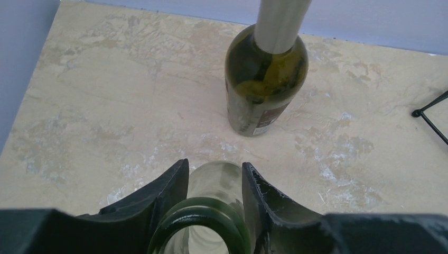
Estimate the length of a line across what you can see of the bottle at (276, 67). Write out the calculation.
Actual size: about 6.9 cm
Edges: (225, 66), (307, 69)
Size in the image = sqrt((307 - 225)^2 + (69 - 66)^2) = 82 px
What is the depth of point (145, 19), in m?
0.426
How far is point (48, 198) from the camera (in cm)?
36.0
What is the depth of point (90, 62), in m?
0.410
